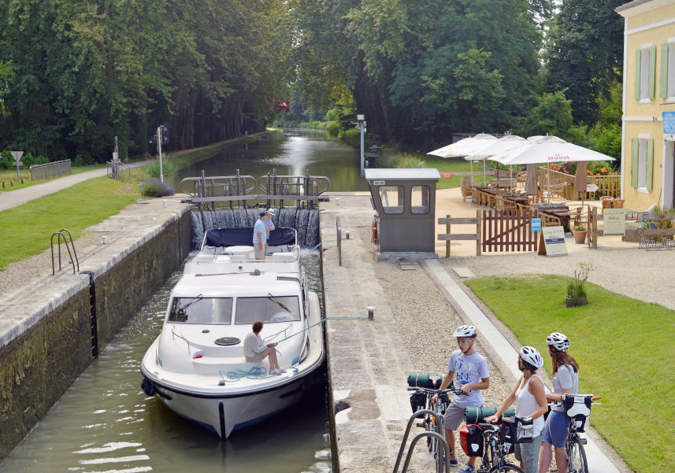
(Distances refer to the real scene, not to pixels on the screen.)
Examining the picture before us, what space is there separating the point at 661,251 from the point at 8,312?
50.1ft

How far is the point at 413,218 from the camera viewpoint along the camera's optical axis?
75.1 ft

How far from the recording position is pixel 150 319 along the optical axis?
21983 mm

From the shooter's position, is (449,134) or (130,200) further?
(449,134)

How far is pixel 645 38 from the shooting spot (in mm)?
29441

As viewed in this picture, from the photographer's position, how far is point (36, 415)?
14.7m

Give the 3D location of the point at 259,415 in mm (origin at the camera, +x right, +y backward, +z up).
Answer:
(-1140, -13245, -2615)

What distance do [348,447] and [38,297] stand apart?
28.8 feet

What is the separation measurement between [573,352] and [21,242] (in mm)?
16006

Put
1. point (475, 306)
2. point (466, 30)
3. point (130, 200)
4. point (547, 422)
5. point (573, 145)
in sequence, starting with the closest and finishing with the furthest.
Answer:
point (547, 422), point (475, 306), point (573, 145), point (130, 200), point (466, 30)

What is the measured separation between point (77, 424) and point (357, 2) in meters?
47.2

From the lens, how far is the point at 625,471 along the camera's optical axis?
9.08 m

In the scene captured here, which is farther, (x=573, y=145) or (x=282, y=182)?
(x=282, y=182)

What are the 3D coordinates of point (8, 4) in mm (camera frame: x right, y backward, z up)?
(-18332, -51053, 12933)

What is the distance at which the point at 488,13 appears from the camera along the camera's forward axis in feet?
182

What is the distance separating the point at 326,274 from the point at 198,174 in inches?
1326

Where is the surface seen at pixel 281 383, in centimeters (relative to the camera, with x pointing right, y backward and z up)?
(-81, -1312, -213)

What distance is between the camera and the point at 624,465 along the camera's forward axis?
9241mm

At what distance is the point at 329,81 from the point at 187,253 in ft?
127

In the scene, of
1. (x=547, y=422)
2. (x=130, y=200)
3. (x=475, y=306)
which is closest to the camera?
(x=547, y=422)

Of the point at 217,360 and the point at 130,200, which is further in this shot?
the point at 130,200

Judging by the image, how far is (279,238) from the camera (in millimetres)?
23306

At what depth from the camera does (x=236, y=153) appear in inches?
3022
